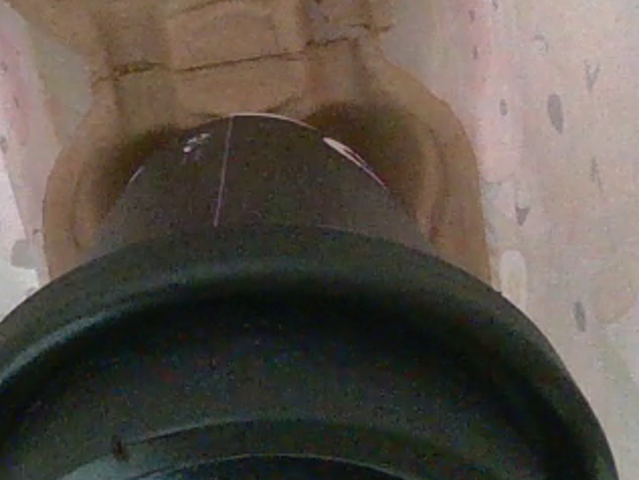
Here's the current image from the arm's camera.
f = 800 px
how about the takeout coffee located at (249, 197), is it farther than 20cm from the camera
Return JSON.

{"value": false}

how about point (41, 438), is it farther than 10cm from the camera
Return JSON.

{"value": false}

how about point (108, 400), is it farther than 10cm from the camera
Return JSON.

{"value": false}

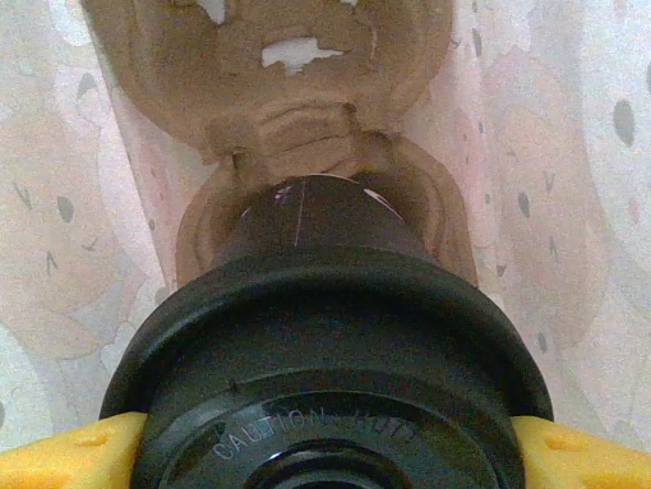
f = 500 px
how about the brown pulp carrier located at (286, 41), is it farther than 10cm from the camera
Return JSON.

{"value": true}

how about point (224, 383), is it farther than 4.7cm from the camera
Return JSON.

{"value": true}

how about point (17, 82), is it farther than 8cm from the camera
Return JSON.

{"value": true}

